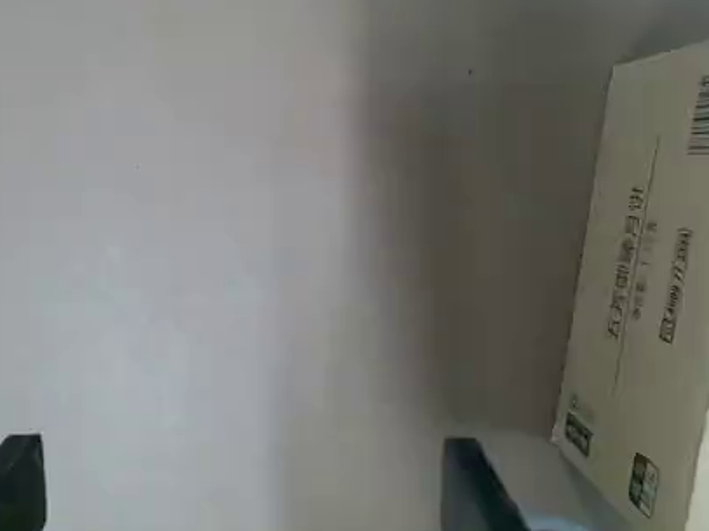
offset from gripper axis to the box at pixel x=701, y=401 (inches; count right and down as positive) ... [10.3, 3.4]
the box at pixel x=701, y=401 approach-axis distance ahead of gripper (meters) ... 0.252
